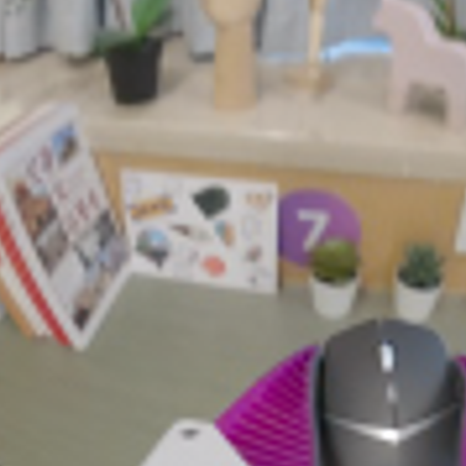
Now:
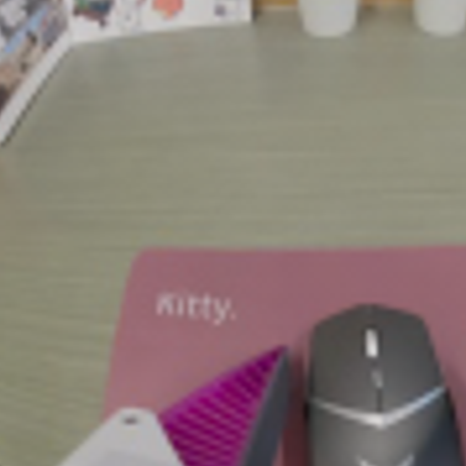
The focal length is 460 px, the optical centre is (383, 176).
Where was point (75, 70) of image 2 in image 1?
[138, 301]
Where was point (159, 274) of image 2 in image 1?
out of view
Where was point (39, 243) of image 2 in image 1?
[129, 438]
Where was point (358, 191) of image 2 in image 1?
hidden
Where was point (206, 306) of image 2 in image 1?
out of view
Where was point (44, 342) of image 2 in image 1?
out of view
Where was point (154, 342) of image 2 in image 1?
out of view
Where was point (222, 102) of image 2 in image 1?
[256, 363]
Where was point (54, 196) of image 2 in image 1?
[137, 408]
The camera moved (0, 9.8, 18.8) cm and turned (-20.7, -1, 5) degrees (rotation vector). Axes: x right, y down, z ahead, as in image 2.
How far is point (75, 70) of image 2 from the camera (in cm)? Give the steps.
In image 1: (138, 301)
Lens distortion: too large to triangulate
Estimated depth ≈ 36.7 cm
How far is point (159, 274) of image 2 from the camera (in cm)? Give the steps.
In image 1: out of view, so can't triangulate
Estimated depth ≈ 23.2 cm
